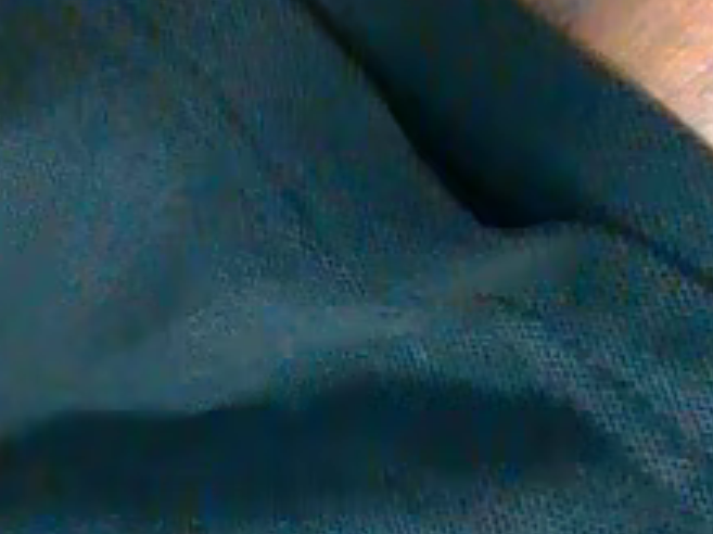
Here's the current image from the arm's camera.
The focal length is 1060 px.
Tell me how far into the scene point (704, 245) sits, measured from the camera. 12.2 cm
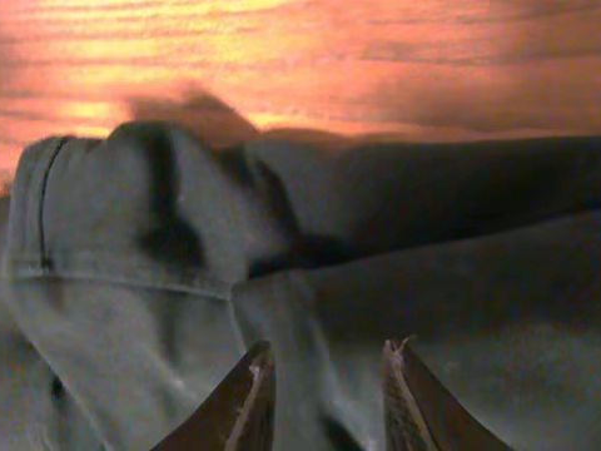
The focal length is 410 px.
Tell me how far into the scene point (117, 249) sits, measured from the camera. 14.9 cm
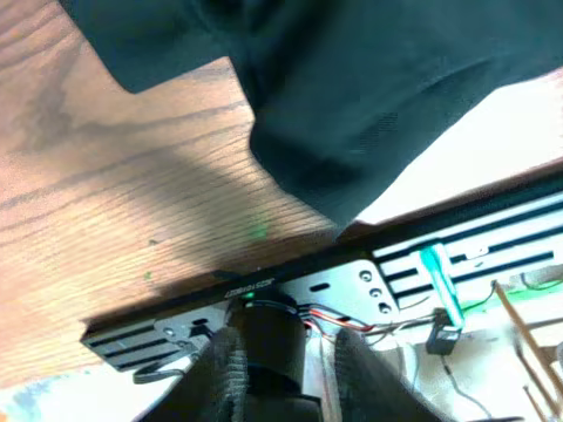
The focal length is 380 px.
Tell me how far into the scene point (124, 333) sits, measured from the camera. 36.2 cm
